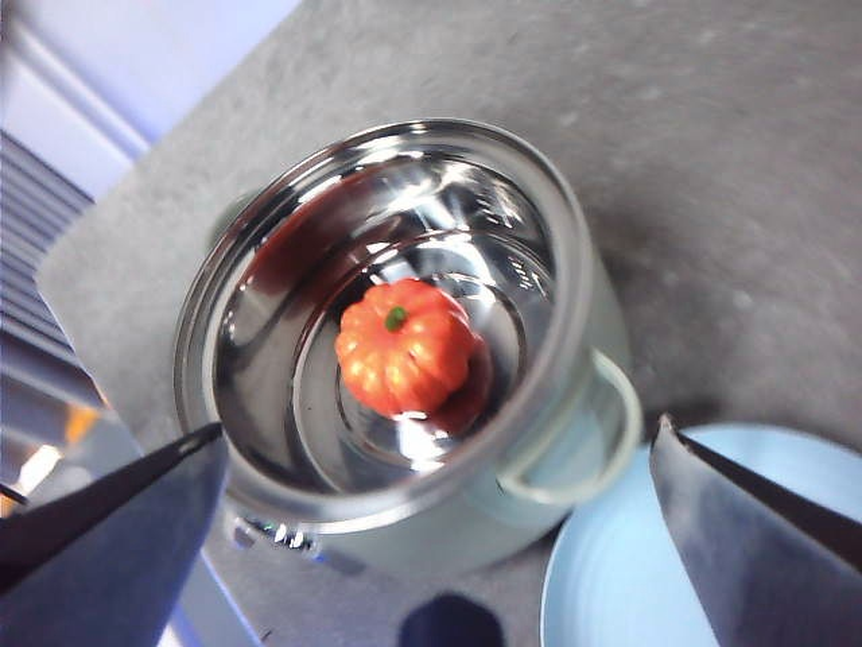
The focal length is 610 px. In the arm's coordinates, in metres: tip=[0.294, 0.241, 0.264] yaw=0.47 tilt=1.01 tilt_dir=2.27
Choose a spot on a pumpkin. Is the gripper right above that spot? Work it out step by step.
Pumpkin: pixel (403, 348)
Going straight down, the gripper lands at: (588, 616)
Gap right in the image ≈ -0.070 m
Gap up in the image ≈ 0.120 m
Image right, in the arm's axes = (cos(yaw), sin(yaw)) = (cos(0.47), sin(0.47)) = (0.892, 0.453)
Image up, in the arm's axes = (-sin(yaw), cos(yaw)) = (-0.453, 0.892)
Move = gap right × image right + gap up × image up = -0.070 × (0.892, 0.453) + 0.120 × (-0.453, 0.892) = (-0.117, 0.075) m
New position = tip + move = (0.294, 0.241) + (-0.117, 0.075) = (0.177, 0.316) m
Distance to move = √((-0.117)² + 0.075²) = 0.139 m
Lined up (within 0.02 m)? 0.139 ≥ 0.02, so no
